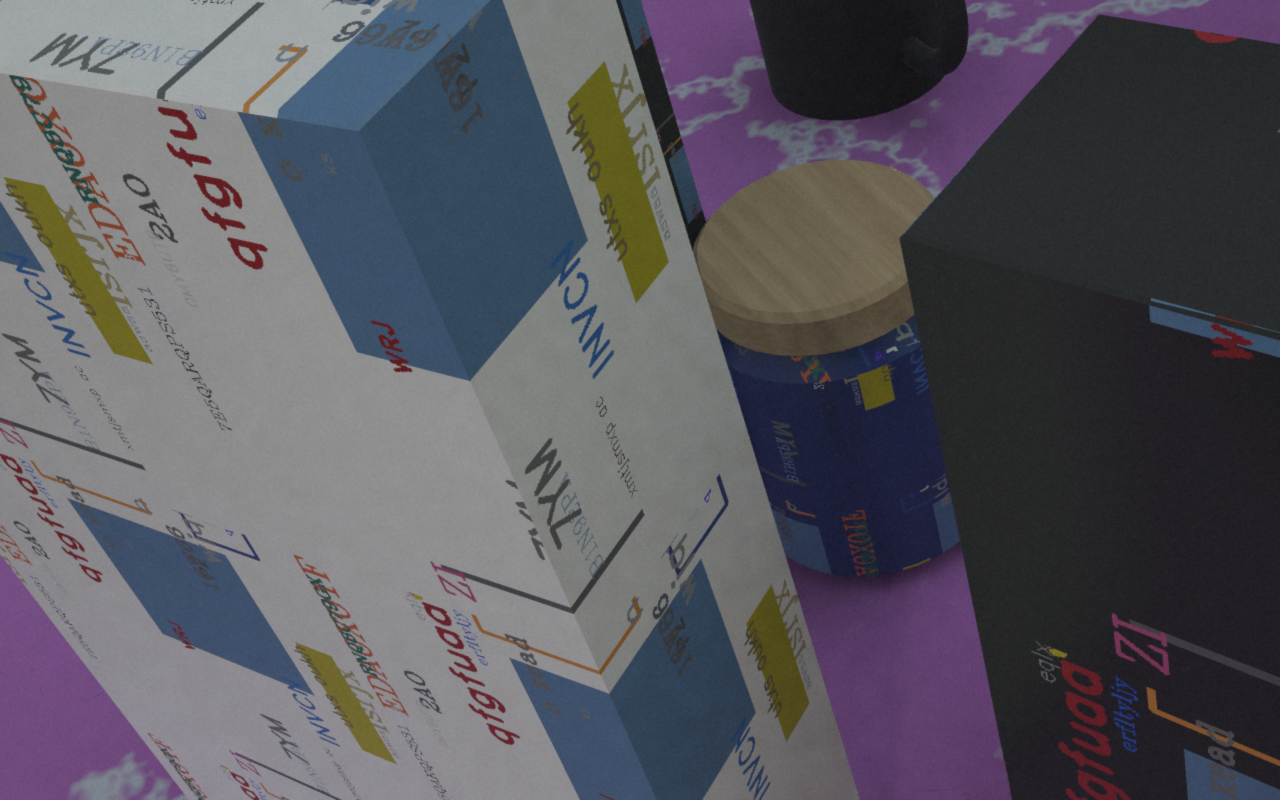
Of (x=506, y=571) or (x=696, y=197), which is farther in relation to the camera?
(x=696, y=197)

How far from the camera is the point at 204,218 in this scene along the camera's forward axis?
0.811ft

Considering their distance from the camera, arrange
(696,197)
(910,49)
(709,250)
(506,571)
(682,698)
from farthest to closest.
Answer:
(910,49), (696,197), (709,250), (682,698), (506,571)

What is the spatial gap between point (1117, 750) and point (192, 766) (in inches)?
9.62

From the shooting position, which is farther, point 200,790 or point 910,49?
point 910,49

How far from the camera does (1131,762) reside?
1.155ft

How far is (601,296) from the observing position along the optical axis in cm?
26.2

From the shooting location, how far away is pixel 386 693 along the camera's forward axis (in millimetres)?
344

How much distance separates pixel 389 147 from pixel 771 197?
25.8cm

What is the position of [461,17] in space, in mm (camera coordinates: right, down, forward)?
(-23, -50, 224)

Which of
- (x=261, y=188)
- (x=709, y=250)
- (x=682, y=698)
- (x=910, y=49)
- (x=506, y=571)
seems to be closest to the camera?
(x=261, y=188)

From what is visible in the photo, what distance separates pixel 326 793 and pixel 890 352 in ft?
0.58

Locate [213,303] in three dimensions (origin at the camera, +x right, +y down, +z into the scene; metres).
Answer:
(-0.065, -0.015, 0.264)

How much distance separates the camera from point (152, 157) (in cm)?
24.3

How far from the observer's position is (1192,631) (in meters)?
0.31

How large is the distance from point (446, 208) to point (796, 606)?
5.59 inches

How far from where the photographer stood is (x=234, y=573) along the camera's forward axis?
34.2cm

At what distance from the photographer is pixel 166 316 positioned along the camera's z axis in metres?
0.28

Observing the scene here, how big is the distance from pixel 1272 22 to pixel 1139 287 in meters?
0.42

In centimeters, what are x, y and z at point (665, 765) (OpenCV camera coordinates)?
(0.5, 6.6, 30.9)

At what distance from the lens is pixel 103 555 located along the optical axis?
377 millimetres

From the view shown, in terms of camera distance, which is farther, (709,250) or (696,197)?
(696,197)

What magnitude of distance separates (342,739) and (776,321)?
0.15m
